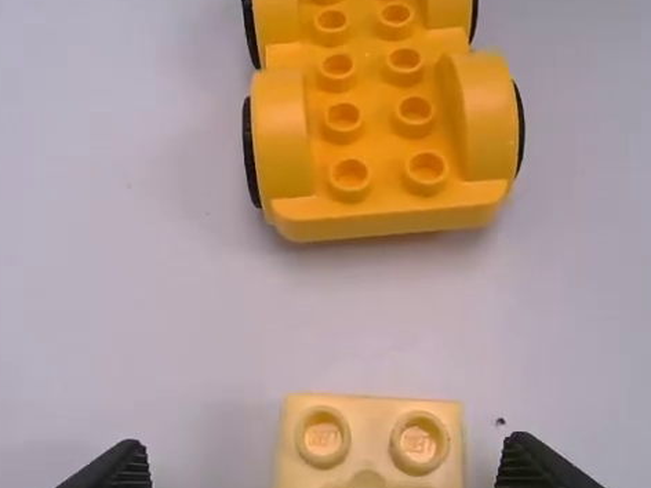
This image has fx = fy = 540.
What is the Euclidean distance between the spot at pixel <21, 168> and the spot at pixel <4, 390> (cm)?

6.4 cm.

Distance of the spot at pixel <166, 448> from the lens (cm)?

11.1 cm.

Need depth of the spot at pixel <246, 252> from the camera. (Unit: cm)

13.4 cm.

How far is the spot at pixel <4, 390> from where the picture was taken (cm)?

11.9 cm.

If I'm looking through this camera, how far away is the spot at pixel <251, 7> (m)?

0.146 m.

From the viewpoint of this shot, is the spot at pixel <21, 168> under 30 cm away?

Yep.

